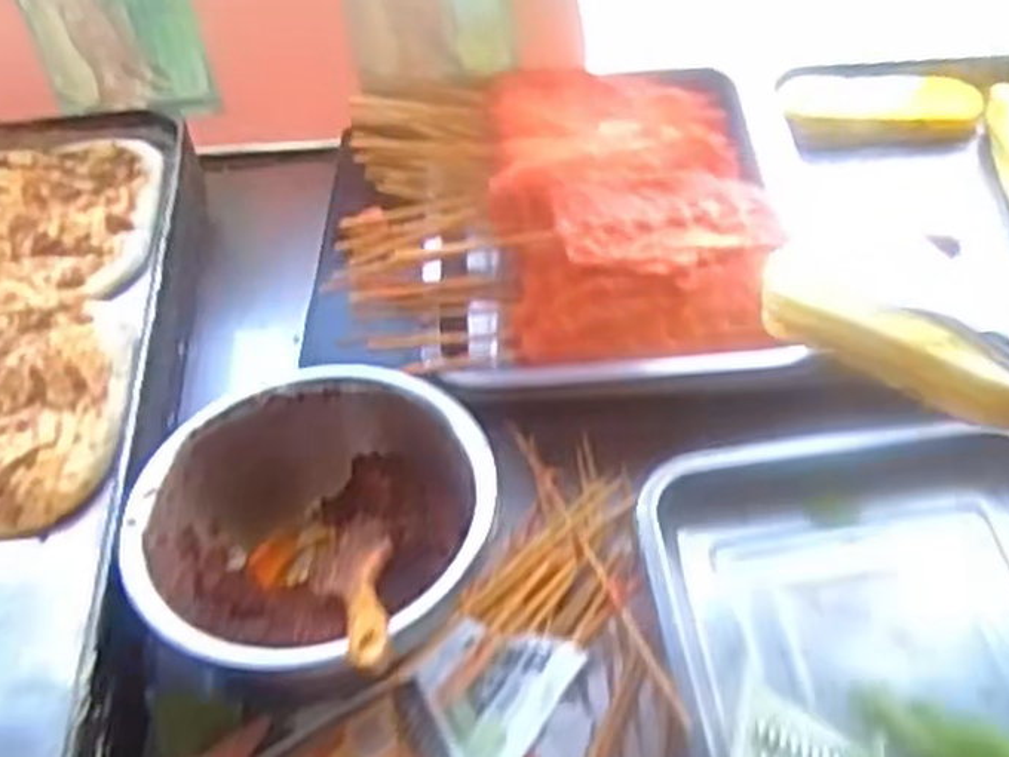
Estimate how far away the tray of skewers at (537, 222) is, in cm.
80.3
